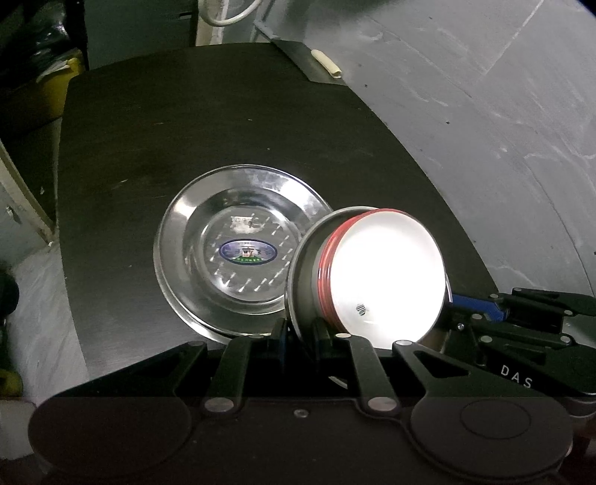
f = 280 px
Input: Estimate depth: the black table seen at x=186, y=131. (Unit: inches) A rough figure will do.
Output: 12 in
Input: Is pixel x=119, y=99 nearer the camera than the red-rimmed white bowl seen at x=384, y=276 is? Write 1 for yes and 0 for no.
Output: 0
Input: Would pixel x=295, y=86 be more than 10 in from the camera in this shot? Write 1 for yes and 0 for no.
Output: 1
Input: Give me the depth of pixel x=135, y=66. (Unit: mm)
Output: 342 mm
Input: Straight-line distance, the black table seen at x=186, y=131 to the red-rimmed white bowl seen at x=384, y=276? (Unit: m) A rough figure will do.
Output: 0.30 m
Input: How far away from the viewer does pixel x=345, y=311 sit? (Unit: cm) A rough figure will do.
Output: 15 cm
